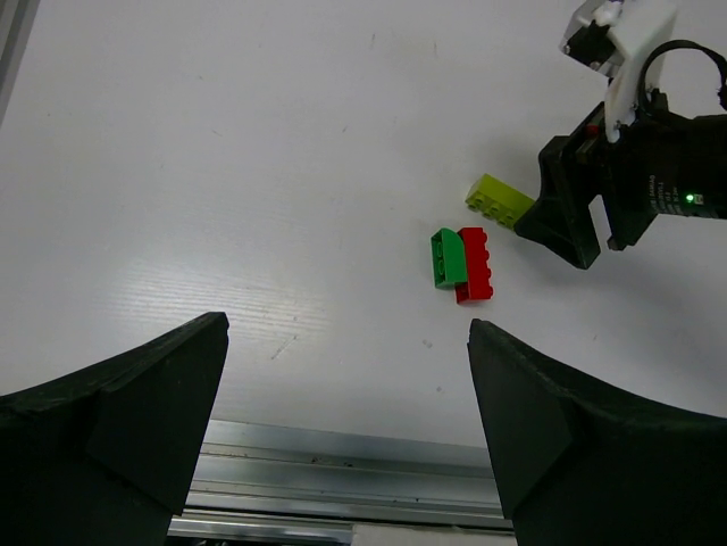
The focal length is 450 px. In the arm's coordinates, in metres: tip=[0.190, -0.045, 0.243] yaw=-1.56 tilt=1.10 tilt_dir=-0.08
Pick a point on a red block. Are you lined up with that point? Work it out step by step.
Red block: pixel (478, 289)
Spot straight below the gripper: (311, 353)
Error right in the image ≈ 0.137 m
Error up in the image ≈ 0.053 m
Image right, in the arm's axes = (cos(yaw), sin(yaw)) = (cos(-1.56), sin(-1.56)) = (0.011, -1.000)
Image up, in the arm's axes = (-sin(yaw), cos(yaw)) = (1.000, 0.011)
Move = error right * image right + error up * image up = 0.137 * (0.011, -1.000) + 0.053 * (1.000, 0.011) = (0.055, -0.136) m
New position = tip + move = (0.190, -0.045) + (0.055, -0.136) = (0.245, -0.181) m
Distance to move = sqrt(0.055^2 + (-0.136)^2) = 0.147 m
Lined up (within 0.02 m)? 0.147 >= 0.02, so no
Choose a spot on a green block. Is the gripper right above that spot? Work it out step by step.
Green block: pixel (448, 247)
Spot straight below the gripper: (311, 353)
Error right in the image ≈ 0.111 m
Error up in the image ≈ 0.088 m
Image right, in the arm's axes = (cos(yaw), sin(yaw)) = (cos(-1.56), sin(-1.56)) = (0.011, -1.000)
Image up, in the arm's axes = (-sin(yaw), cos(yaw)) = (1.000, 0.011)
Move = error right * image right + error up * image up = 0.111 * (0.011, -1.000) + 0.088 * (1.000, 0.011) = (0.089, -0.110) m
New position = tip + move = (0.190, -0.045) + (0.089, -0.110) = (0.279, -0.155) m
Distance to move = sqrt(0.089^2 + (-0.110)^2) = 0.141 m
Lined up (within 0.02 m)? 0.141 >= 0.02, so no
